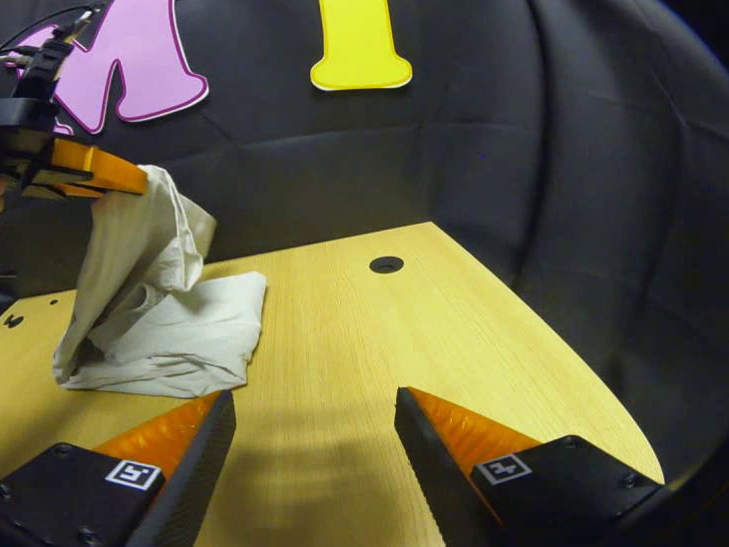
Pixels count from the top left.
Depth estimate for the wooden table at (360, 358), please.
approx. 0.324 m
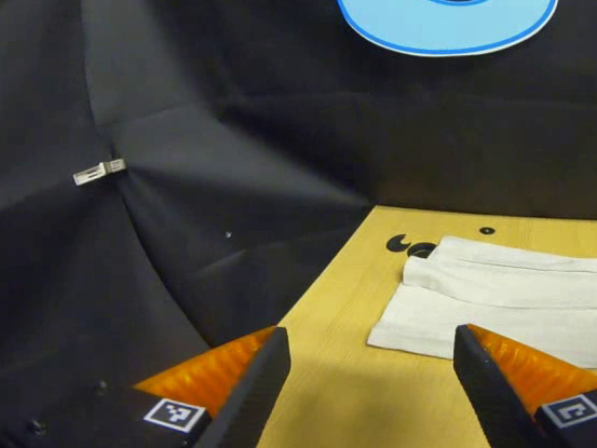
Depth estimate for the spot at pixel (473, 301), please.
approx. 0.403 m
